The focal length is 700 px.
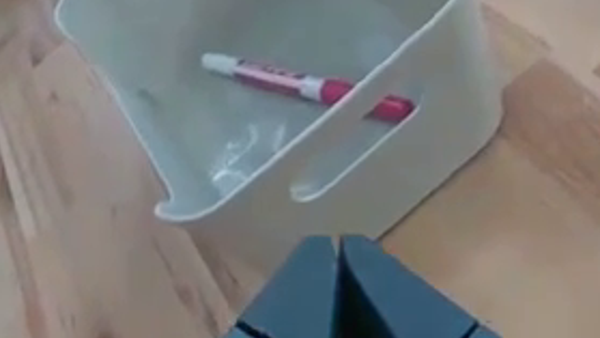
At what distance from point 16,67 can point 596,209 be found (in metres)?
0.420

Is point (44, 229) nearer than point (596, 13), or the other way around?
point (596, 13)

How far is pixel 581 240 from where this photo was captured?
0.247 meters

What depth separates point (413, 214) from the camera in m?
0.284

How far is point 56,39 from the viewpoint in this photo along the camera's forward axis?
503mm

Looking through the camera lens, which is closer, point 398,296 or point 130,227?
point 398,296

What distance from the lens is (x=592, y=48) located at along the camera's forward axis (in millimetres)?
284

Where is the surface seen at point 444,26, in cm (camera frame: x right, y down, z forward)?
(4.6, -4.5, 22.3)

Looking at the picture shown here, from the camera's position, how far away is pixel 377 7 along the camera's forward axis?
341 millimetres

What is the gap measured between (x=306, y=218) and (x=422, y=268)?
0.054 m

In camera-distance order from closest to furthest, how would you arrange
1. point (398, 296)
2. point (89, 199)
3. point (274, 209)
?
point (398, 296)
point (274, 209)
point (89, 199)

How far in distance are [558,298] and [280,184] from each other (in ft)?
0.334

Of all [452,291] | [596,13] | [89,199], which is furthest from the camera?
[89,199]

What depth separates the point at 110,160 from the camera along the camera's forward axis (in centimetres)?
39.8

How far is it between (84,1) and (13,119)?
155 mm

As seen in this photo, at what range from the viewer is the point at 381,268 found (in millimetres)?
93

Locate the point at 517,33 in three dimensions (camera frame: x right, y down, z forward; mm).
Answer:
(95, -59, 306)

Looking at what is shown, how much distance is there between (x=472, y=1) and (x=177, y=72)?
0.683ft

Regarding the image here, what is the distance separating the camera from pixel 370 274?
0.295ft

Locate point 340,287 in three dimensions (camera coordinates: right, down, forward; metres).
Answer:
(0.005, 0.015, 0.087)

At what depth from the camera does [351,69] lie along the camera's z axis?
336 mm

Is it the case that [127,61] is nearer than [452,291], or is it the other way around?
[452,291]

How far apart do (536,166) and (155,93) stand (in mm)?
214
